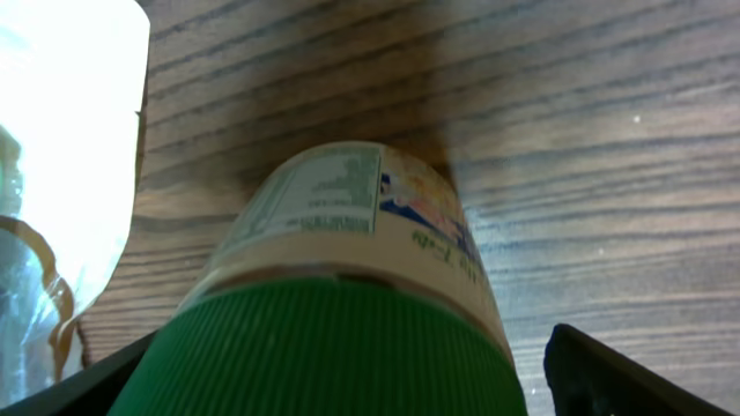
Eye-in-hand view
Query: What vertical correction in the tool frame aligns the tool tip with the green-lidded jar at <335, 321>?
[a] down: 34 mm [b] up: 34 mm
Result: b
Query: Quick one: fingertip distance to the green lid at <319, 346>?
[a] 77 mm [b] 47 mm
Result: b
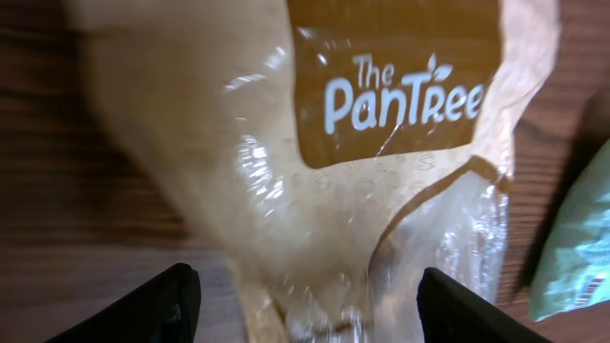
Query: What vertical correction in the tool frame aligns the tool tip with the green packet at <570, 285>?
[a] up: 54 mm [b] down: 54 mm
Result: b
